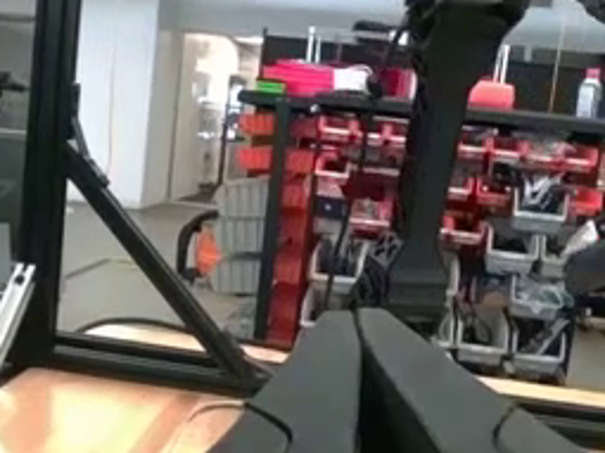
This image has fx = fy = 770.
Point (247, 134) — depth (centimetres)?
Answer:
The depth is 276.9 centimetres.
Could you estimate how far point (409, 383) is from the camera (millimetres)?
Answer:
It's about 80 millimetres away.
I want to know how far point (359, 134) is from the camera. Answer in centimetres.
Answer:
It's 236.7 centimetres away.
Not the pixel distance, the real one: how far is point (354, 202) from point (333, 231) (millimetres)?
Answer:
About 163 millimetres.
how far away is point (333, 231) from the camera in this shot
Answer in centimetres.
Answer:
The camera is 252.5 centimetres from point (333, 231).
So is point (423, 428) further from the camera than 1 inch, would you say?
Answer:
Yep
